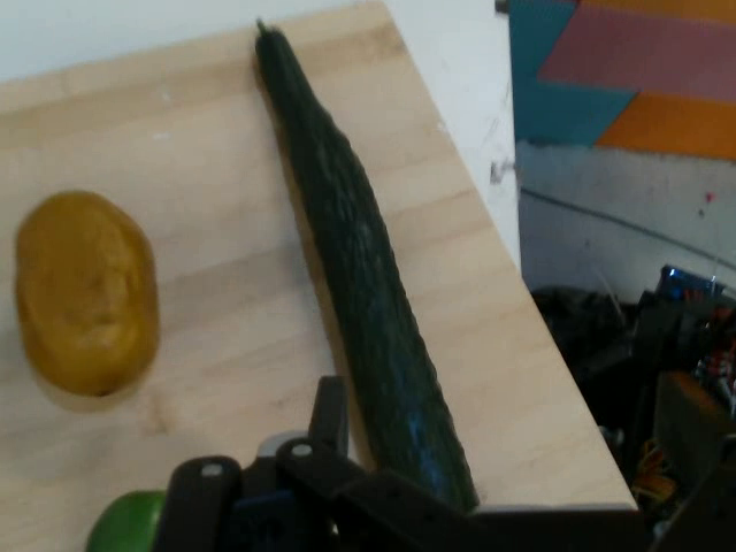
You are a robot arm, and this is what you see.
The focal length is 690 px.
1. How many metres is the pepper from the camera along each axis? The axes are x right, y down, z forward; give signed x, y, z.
[-0.089, 0.090, 0.254]
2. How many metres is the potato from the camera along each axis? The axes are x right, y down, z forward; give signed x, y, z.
[-0.113, 0.008, 0.282]
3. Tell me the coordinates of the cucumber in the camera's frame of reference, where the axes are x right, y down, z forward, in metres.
[0.000, 0.017, 0.317]
